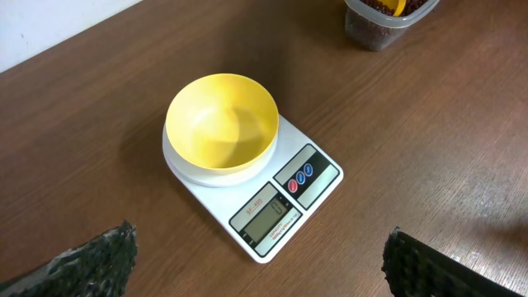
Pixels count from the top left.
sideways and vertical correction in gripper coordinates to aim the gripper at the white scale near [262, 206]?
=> 2 millimetres to the left, 124 millimetres down
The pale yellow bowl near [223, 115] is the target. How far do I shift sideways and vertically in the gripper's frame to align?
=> 51 millimetres to the left, 37 millimetres down
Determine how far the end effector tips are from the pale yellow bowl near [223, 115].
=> 256 millimetres
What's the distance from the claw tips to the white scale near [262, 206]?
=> 217 millimetres
